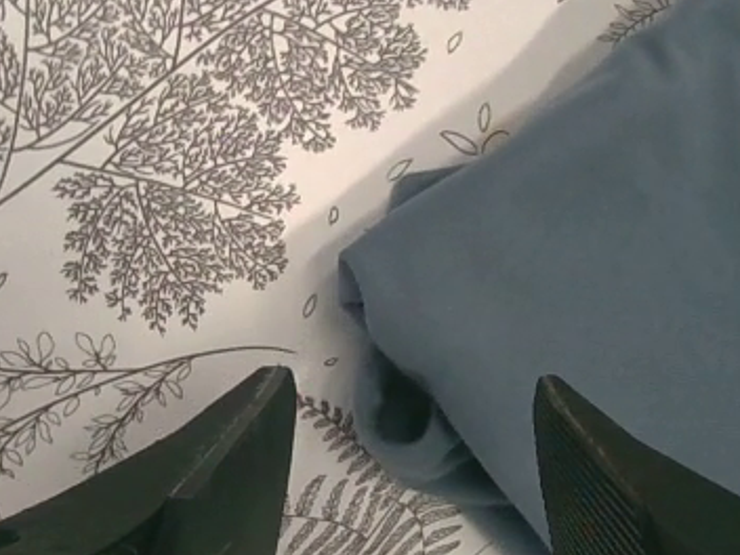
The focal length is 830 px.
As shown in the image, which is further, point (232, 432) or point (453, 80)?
point (453, 80)

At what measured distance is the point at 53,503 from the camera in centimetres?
8.8

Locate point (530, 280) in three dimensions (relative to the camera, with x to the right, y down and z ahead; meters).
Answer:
(0.036, 0.001, 0.183)

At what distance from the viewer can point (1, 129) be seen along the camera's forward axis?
0.159 meters

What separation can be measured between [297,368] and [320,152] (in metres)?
0.050

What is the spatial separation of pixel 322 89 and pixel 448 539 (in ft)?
0.396

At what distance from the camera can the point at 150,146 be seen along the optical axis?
0.561 ft

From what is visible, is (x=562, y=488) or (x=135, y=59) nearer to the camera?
(x=562, y=488)

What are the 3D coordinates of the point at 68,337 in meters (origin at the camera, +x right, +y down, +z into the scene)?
(-0.061, 0.012, 0.171)

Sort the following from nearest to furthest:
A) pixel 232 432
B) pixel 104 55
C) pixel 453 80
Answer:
1. pixel 232 432
2. pixel 104 55
3. pixel 453 80

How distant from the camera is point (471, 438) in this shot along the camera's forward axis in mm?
176

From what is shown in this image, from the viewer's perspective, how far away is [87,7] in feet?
0.531

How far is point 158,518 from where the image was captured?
8.2 cm

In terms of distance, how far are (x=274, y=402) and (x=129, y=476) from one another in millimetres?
38

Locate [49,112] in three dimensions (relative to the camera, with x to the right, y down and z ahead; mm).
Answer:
(-62, -32, 162)

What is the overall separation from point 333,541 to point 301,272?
68mm

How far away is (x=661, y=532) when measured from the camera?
75 mm

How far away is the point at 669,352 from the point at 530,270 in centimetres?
4.6

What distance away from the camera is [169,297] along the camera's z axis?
0.583ft

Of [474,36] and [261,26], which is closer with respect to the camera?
[261,26]

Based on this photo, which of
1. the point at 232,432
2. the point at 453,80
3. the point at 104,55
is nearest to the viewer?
the point at 232,432

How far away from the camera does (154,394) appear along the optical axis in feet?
0.590

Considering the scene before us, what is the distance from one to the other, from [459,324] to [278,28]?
0.074 meters
